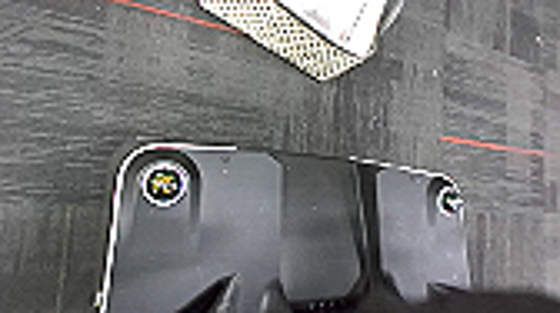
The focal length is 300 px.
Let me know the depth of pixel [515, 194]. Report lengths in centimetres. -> ~118.2 centimetres.
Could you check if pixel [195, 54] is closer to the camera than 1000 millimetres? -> Yes.
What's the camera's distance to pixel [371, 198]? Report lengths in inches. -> ~21.3 inches.
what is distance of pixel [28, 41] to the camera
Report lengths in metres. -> ~0.551 metres.
